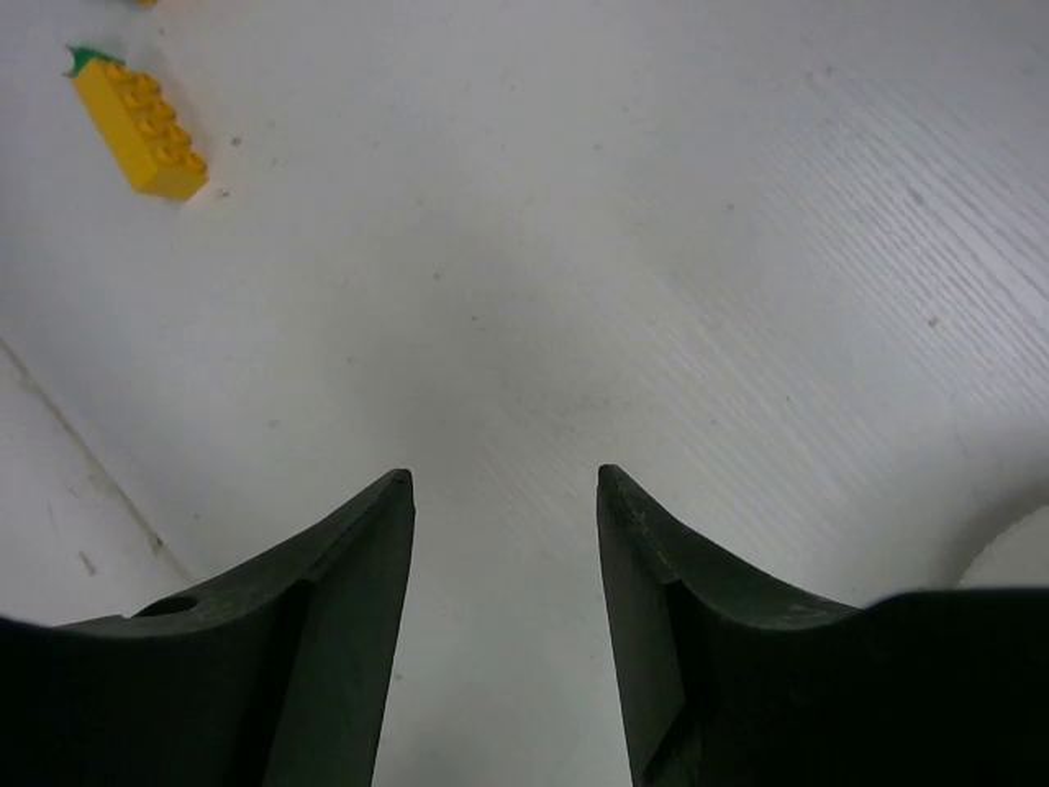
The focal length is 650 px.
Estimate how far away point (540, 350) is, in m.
0.289
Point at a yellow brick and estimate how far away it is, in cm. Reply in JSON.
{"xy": [128, 110], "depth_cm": 30.4}
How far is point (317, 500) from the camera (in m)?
0.339
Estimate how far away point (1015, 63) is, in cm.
22.2
